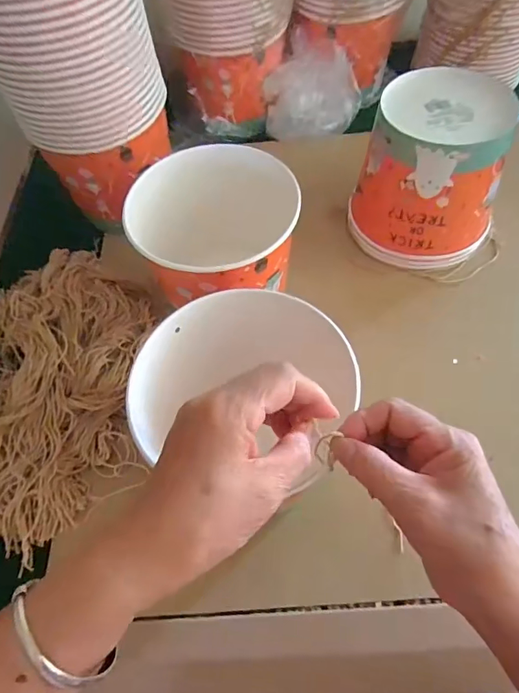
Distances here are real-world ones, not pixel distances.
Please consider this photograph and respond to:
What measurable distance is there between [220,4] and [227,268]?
15.57 inches

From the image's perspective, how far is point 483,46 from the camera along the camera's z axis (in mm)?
641

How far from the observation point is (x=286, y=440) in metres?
0.256

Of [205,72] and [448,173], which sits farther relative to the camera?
[205,72]

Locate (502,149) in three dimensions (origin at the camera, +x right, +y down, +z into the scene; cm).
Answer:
(22.9, -18.5, 43.3)

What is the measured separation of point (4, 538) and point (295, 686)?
0.978ft

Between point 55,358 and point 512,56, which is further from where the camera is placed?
point 512,56

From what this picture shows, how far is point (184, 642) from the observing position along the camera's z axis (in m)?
0.433

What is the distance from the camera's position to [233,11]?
564 millimetres

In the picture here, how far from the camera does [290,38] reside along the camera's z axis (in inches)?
24.74

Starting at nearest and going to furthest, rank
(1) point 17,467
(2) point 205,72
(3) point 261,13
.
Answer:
(1) point 17,467, (3) point 261,13, (2) point 205,72

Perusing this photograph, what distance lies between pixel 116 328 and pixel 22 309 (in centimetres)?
9.9

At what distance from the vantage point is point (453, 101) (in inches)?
18.15

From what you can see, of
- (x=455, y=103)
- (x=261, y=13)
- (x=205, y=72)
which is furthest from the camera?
(x=205, y=72)

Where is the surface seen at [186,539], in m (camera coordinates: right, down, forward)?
(-0.034, 0.089, 0.212)

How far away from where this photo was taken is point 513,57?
0.677 m

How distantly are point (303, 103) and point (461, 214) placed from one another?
310 millimetres

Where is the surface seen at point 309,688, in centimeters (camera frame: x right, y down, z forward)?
(4.6, 31.7, 42.6)

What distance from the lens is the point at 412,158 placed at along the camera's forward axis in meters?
0.441

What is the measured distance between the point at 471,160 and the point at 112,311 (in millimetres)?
381

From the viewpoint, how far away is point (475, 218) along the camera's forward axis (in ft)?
1.624

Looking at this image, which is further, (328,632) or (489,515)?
(328,632)

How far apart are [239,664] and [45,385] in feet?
1.055
